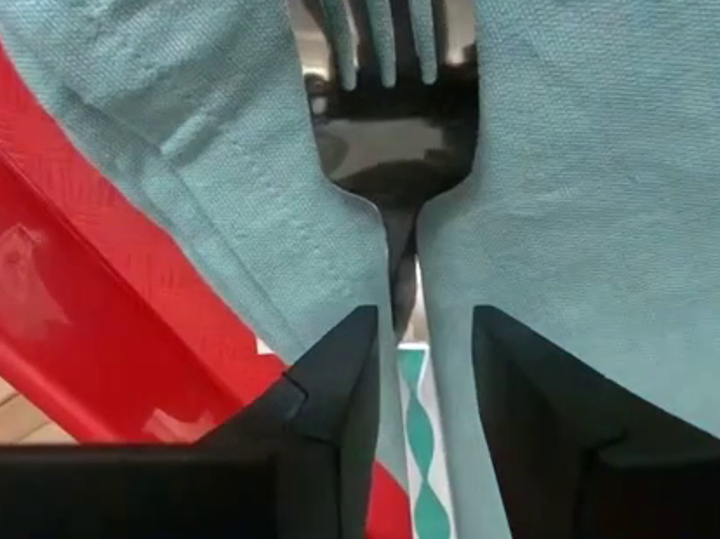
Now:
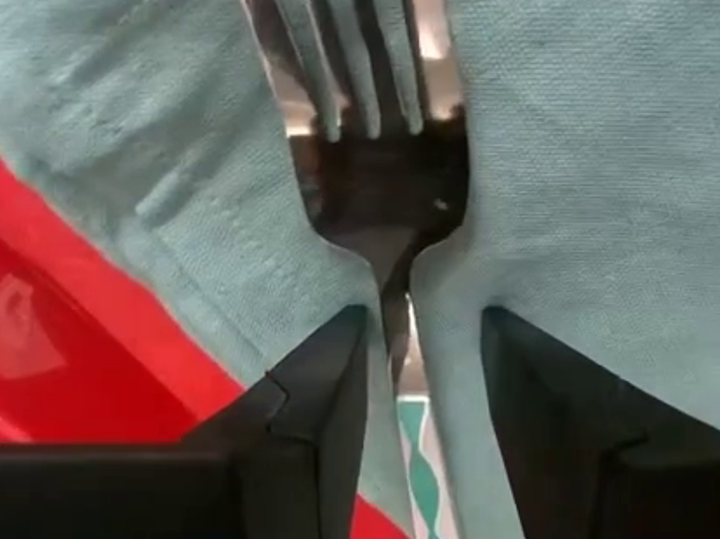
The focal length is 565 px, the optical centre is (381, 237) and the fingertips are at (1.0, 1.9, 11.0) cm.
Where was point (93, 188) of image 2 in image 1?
[121, 125]
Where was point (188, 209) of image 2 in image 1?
[211, 151]
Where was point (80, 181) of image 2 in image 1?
[110, 117]
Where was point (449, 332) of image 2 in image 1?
[452, 288]
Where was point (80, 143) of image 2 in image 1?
[114, 77]
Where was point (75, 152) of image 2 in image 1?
[108, 85]
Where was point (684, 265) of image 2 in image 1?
[682, 225]
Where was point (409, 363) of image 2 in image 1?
[411, 314]
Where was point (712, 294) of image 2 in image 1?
[706, 254]
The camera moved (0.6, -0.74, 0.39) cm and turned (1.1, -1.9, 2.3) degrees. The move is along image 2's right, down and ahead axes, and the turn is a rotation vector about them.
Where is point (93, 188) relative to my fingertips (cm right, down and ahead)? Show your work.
Match in image 1: (121, 125)
Lens distortion: small
With the camera's turn undone = (121, 125) rotated by (-1.1, 1.9, -2.3) degrees = (140, 148)
Parallax in x = 140 - 93 = 47 px
Pixels from centre = 140 - 381 = -241 px
Depth = (focal length * move right - pixels from centre * move ahead) / parallax = (565 * 0.6 - (-241) * 0.39) / 47 = (339 - (-93.99)) / 47 = 432.99 / 47 = 9.2 cm
Right of the camera = (x - centre x) * depth / focal length = (93 - 381) * 9.2 / 565 = -4.7 cm
Down from the camera = (y - centre y) * depth / focal length = (188 - 237) * 9.2 / 565 = -0.8 cm
From the fingertips = (right, down, depth) - fingertips = (-4.7, -0.8, 9.2) - (1.0, 1.9, 11.0) = (-5.7, -2.7, -1.8) cm
If I closed now, would that point be between the fingertips? no
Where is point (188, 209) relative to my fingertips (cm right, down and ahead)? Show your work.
Match in image 1: (211, 151)
Lens distortion: small
With the camera's turn undone = (211, 151) rotated by (-1.1, 1.9, -2.3) degrees = (229, 169)
Parallax in x = 229 - 188 = 41 px
Pixels from centre = 229 - 381 = -152 px
Depth = (focal length * move right - pixels from centre * move ahead) / parallax = (565 * 0.6 - (-152) * 0.39) / 41 = (339 - (-59.28)) / 41 = 398.28 / 41 = 9.7 cm
Right of the camera = (x - centre x) * depth / focal length = (188 - 381) * 9.7 / 565 = -3.3 cm
Down from the camera = (y - centre y) * depth / focal length = (209 - 237) * 9.7 / 565 = -0.5 cm
From the fingertips = (right, down, depth) - fingertips = (-3.3, -0.5, 9.7) - (1.0, 1.9, 11.0) = (-4.3, -2.4, -1.3) cm
If I closed now, would that point be between the fingertips? no
